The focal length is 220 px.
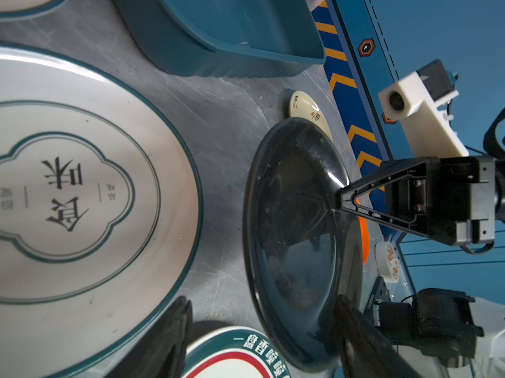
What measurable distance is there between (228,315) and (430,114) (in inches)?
9.98

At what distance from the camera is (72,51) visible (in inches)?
6.89

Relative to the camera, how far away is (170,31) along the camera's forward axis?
7.10 inches

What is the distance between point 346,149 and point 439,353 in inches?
16.37

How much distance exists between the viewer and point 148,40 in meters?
0.196

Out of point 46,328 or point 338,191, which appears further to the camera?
point 338,191

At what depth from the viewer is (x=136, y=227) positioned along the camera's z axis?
6.82 inches

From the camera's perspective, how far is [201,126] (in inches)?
9.60

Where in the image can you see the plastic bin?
[228,37]

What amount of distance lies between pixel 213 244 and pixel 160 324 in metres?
0.143

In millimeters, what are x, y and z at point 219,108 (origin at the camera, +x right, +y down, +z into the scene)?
(-41, -94, 268)

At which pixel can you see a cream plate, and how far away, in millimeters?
(310, 111), 440 millimeters

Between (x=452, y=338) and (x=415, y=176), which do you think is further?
(x=452, y=338)

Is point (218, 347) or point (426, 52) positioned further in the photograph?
point (426, 52)

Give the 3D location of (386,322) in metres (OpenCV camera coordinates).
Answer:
(0.244, 0.226, 0.382)

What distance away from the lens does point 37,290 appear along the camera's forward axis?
130 mm

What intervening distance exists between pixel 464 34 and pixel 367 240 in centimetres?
50.4

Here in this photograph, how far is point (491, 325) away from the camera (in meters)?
0.293

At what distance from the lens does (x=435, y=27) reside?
0.501 metres
